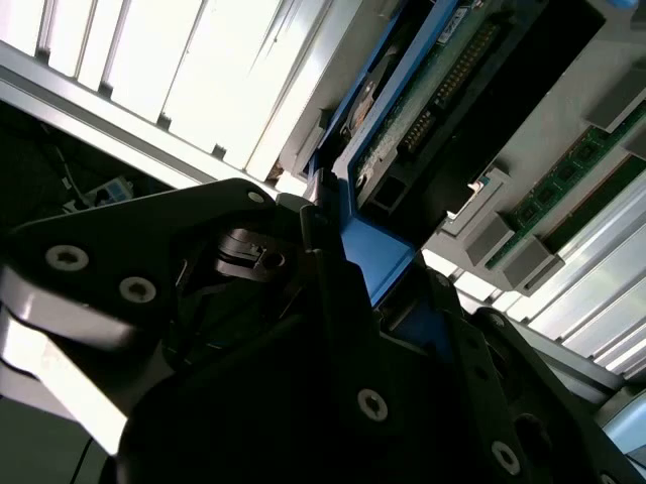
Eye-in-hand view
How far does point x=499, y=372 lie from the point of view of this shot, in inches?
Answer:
Around 4.2 inches.
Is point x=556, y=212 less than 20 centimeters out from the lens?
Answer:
No.
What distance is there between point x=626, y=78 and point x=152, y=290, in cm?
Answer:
Around 27.6 centimeters.
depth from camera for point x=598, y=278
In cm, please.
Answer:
Around 30.7 centimeters.
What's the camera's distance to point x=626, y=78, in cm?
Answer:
Around 22.6 centimeters.
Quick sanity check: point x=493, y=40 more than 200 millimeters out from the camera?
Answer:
No.
